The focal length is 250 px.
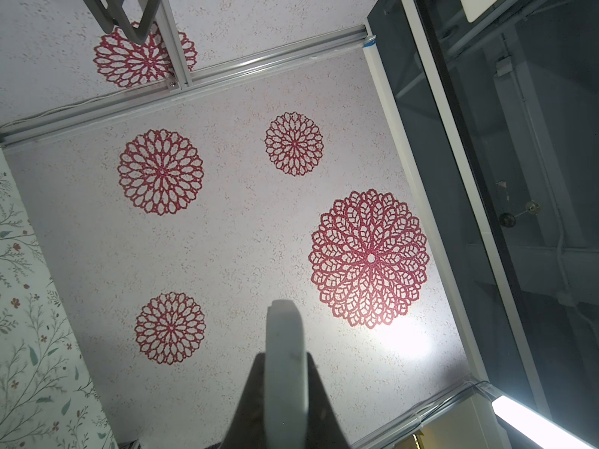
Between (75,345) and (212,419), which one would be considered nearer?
(75,345)

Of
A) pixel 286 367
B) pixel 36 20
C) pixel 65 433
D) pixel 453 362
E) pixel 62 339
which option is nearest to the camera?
pixel 286 367

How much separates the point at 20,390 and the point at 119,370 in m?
0.234

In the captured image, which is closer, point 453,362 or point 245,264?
point 245,264

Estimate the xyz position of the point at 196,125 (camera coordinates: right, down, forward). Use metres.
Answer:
(-0.272, -0.243, 0.648)

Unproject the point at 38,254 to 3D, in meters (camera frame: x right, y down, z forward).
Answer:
(-0.550, 0.060, 0.502)

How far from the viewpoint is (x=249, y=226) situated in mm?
678

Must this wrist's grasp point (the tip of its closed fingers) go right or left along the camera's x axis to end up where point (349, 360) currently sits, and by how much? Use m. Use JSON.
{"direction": "right", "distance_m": 0.145}

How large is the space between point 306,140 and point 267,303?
1.452 feet

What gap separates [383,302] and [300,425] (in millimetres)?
774

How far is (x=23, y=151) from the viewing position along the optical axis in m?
0.549

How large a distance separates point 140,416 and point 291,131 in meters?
0.791

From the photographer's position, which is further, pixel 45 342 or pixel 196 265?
pixel 196 265

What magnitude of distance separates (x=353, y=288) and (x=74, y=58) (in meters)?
0.806

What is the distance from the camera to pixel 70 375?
1.575 feet

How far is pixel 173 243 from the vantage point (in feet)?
2.064

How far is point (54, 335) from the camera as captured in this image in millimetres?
473

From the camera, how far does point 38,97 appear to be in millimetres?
497

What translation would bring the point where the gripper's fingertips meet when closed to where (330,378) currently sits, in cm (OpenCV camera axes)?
(8.9, 36.1, 63.1)

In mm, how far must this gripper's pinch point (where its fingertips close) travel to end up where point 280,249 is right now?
604

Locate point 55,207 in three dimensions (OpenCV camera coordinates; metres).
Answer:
(-0.578, -0.037, 0.565)

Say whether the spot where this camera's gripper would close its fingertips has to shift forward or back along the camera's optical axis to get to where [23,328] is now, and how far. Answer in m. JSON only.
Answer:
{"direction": "forward", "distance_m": 0.317}

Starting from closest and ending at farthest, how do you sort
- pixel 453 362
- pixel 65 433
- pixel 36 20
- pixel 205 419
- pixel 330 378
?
pixel 36 20
pixel 65 433
pixel 205 419
pixel 330 378
pixel 453 362

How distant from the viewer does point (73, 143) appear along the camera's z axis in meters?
0.576

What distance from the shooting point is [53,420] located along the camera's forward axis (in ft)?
1.367

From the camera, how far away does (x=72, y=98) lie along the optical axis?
541 mm

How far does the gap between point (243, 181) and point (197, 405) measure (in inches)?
21.93
